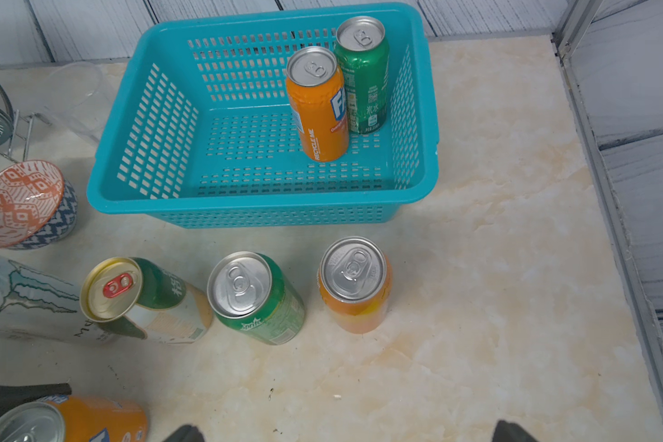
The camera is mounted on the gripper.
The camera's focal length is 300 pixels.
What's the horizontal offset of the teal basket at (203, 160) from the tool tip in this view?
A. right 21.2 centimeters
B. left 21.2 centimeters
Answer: B
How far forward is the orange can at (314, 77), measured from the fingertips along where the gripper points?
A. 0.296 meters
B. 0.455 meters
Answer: A
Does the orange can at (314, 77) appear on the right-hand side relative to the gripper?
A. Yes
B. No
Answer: B
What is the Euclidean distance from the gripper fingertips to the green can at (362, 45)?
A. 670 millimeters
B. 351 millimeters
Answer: B
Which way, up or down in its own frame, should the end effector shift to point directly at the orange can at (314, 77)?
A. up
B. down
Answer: A
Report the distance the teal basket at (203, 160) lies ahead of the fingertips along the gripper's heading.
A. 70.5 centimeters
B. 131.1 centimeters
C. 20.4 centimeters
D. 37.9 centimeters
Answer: D
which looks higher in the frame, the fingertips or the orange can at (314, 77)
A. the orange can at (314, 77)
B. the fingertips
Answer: A
